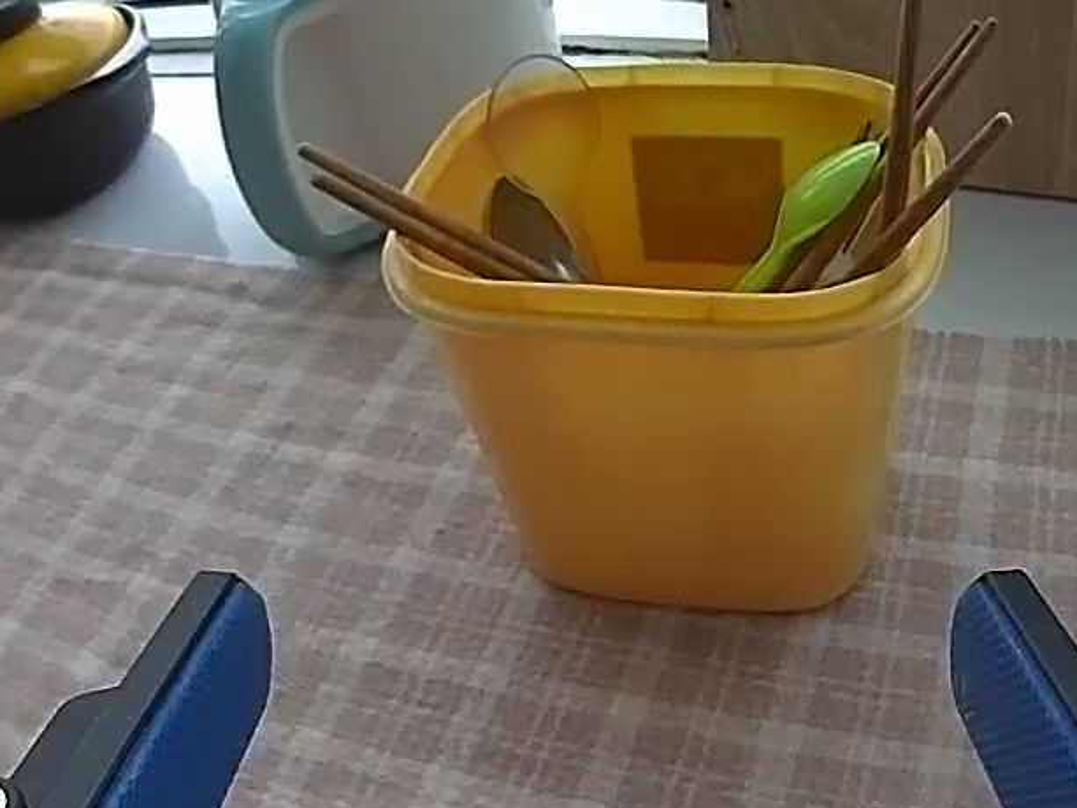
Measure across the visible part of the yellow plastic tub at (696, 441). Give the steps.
True size ≈ 17.0 cm
Edge pixels: (633, 600), (682, 64)
Size in pixels = √((682 - 633)² + (600 - 64)²) = 538 px
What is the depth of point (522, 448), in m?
0.299
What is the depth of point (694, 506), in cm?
29.7
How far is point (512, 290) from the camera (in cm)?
25.5
